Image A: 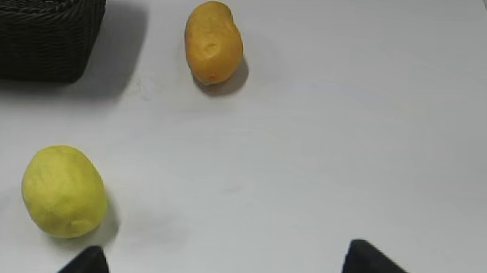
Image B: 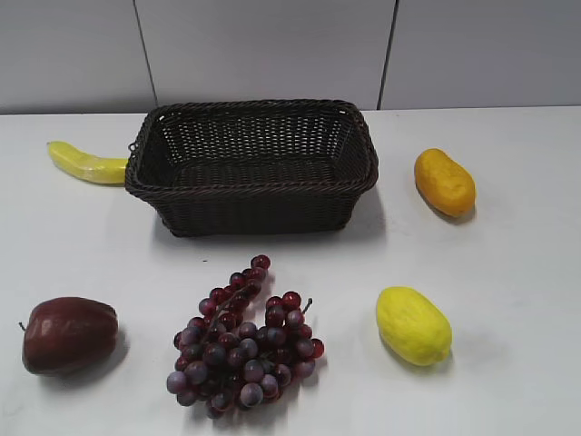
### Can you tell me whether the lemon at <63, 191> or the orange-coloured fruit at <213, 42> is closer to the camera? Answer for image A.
Looks like the lemon.

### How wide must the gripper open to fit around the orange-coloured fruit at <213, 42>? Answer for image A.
Probably around 58 millimeters.

